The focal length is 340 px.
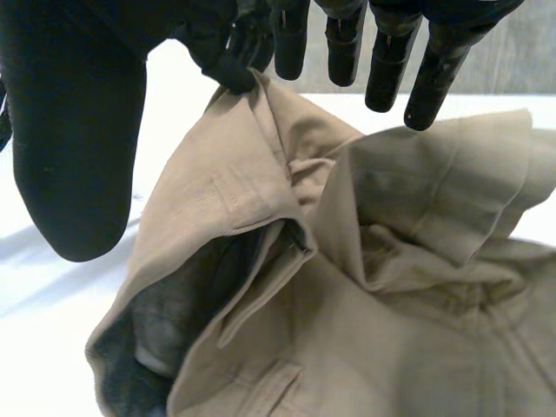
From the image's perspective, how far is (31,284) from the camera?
1.024ft

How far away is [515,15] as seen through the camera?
56.7 cm

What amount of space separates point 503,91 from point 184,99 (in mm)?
664

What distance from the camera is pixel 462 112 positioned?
0.60 m

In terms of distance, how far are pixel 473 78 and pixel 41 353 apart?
76.2 centimetres

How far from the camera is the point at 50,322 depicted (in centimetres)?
26.7

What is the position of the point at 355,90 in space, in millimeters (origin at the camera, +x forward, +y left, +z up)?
(807, -191, 271)

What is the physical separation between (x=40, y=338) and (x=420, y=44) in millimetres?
756

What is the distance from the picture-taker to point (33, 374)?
226 mm

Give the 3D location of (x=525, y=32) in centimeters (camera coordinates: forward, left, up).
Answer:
(56.9, -42.0, 29.1)

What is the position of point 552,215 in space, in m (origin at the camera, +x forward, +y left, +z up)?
(0.329, -0.270, -0.009)

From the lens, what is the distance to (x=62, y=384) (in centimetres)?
21.8

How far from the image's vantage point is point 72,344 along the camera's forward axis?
24.7cm

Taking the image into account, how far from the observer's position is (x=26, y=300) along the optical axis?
0.970 ft

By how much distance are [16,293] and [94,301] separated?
0.288 feet

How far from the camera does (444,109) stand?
62.8cm
